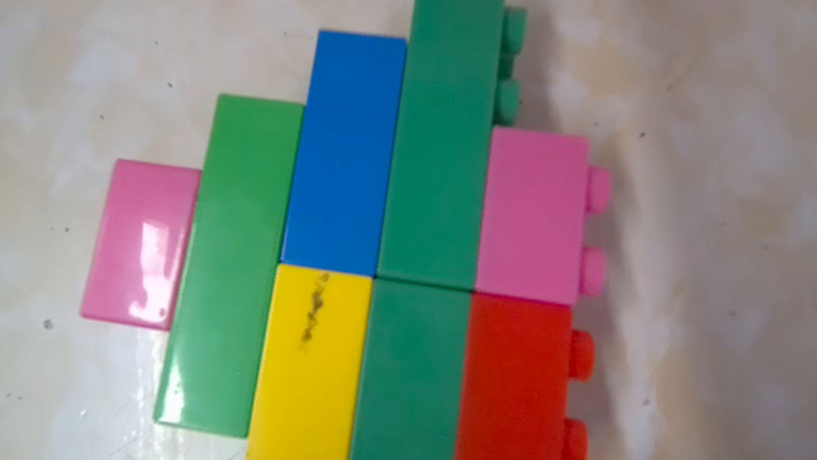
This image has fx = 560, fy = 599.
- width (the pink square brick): 0.018 m
